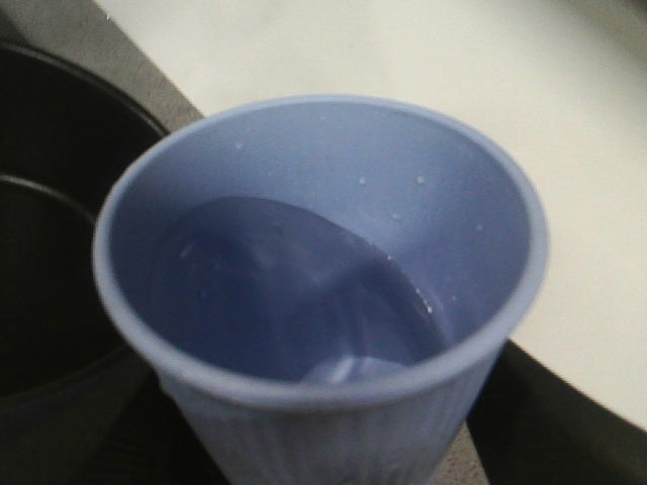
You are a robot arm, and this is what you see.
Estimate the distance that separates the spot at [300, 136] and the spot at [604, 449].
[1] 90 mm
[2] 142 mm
[1] 90 mm
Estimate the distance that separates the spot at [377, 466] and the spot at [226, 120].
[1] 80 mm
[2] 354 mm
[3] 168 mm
[1] 80 mm
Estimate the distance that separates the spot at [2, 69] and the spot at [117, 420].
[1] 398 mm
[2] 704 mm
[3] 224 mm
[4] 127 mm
[3] 224 mm
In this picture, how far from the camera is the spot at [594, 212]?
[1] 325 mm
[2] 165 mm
[1] 325 mm
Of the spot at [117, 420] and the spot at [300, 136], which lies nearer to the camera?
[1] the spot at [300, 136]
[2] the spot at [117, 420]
[2] the spot at [117, 420]
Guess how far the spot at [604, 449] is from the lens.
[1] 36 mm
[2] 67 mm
[2] 67 mm
